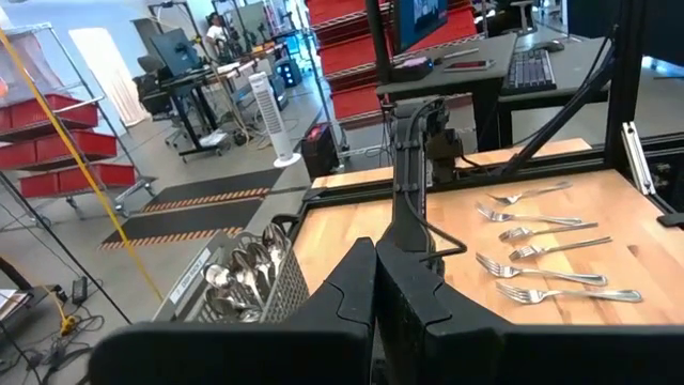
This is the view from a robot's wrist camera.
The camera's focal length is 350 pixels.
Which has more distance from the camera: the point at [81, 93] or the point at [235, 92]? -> The point at [235, 92].
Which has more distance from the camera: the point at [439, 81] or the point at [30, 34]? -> The point at [30, 34].
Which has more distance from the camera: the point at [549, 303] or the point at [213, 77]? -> The point at [213, 77].
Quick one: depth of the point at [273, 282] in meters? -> 0.54 meters.
